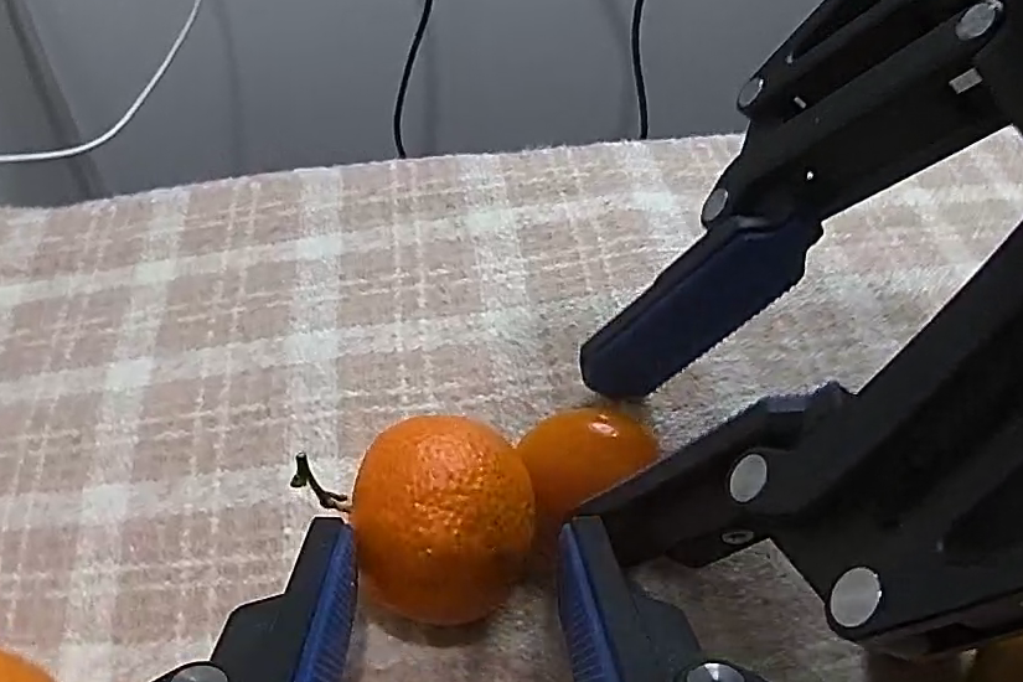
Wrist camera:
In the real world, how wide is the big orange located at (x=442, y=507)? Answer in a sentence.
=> The width of the big orange located at (x=442, y=507) is 0.031 m.
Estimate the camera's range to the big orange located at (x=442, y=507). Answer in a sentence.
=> In camera coordinates, the big orange located at (x=442, y=507) has a depth of 0.119 m.
